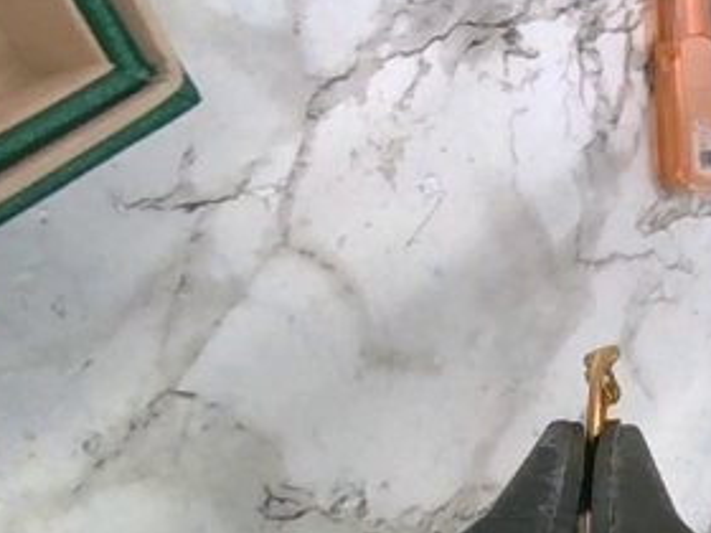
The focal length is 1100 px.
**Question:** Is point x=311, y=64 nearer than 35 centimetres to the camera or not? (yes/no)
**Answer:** Yes

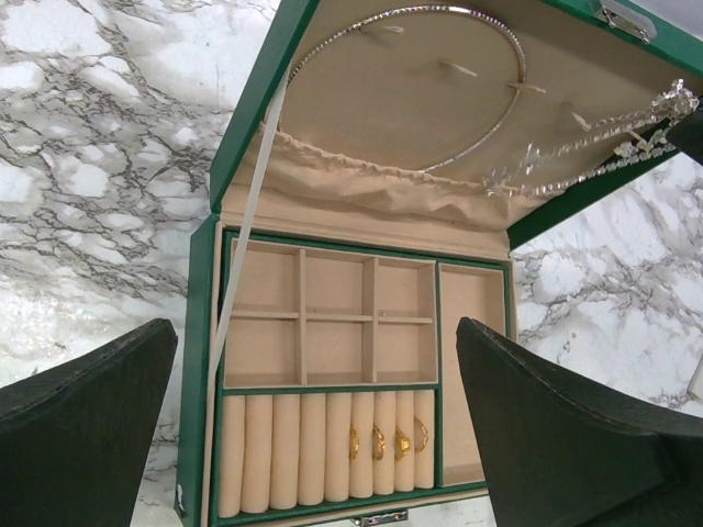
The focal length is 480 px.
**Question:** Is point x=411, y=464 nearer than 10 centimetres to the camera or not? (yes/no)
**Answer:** No

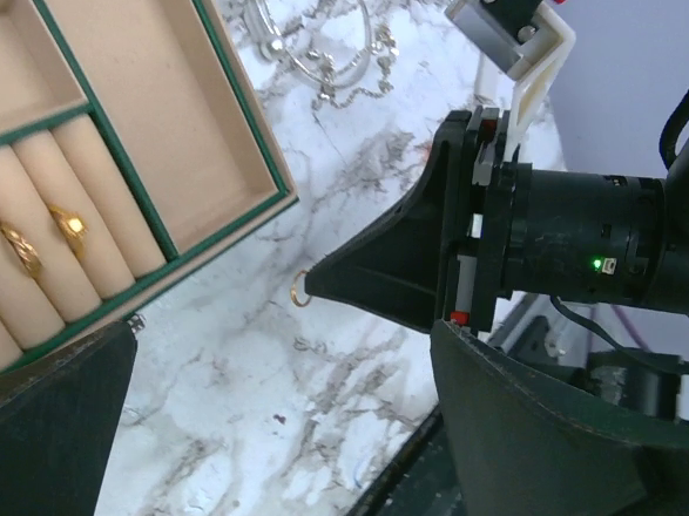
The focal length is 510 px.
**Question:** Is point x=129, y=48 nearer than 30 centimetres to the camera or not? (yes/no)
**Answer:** Yes

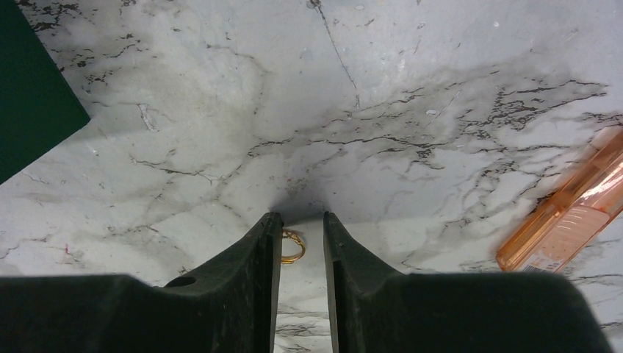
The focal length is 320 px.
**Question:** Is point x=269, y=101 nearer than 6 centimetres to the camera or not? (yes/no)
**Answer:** No

